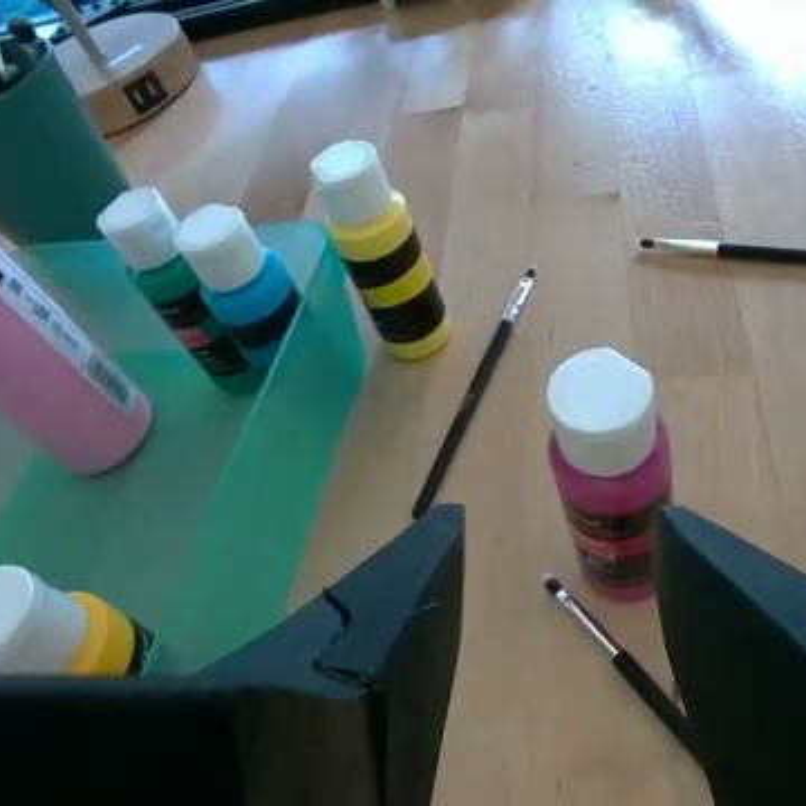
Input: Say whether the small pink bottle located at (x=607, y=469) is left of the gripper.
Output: No
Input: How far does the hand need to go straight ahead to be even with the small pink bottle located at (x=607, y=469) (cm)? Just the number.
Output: 7.4
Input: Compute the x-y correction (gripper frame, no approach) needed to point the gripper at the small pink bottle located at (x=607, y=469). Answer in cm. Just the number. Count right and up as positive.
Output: 2.0, -2.3
